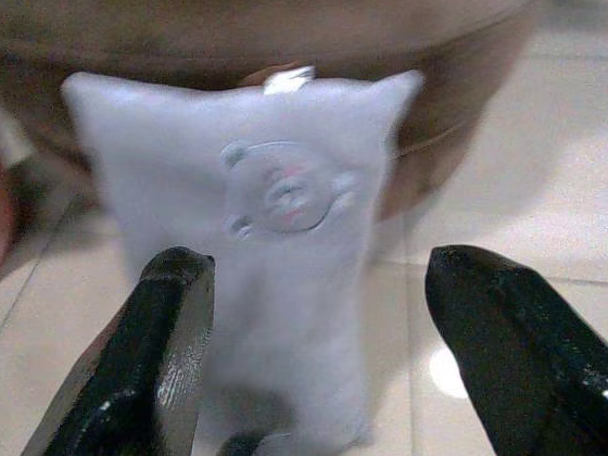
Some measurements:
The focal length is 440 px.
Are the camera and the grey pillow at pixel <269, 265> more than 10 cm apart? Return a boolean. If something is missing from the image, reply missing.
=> True
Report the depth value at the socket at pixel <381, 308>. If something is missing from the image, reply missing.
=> missing
